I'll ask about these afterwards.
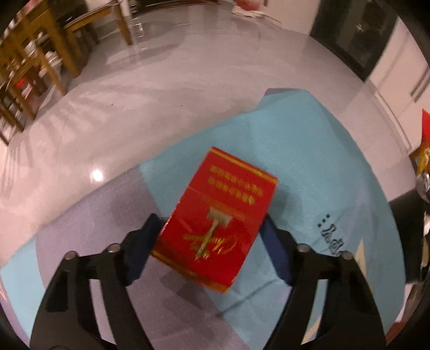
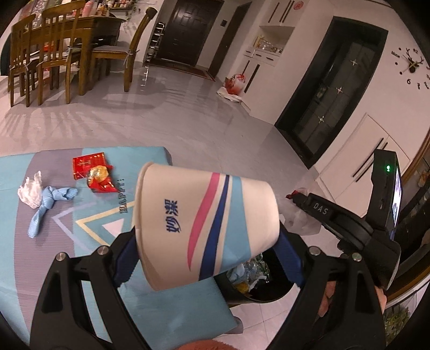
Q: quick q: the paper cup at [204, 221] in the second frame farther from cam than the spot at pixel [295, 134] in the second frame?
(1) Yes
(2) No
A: 2
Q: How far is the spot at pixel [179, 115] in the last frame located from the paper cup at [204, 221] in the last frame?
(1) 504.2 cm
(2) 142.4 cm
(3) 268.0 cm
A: 2
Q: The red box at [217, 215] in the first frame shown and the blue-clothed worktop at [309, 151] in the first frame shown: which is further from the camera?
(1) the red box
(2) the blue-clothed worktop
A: 2
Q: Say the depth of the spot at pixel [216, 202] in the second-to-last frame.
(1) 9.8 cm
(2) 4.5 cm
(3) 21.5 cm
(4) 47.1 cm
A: 1
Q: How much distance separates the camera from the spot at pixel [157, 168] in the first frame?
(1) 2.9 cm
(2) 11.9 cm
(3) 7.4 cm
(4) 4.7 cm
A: 2
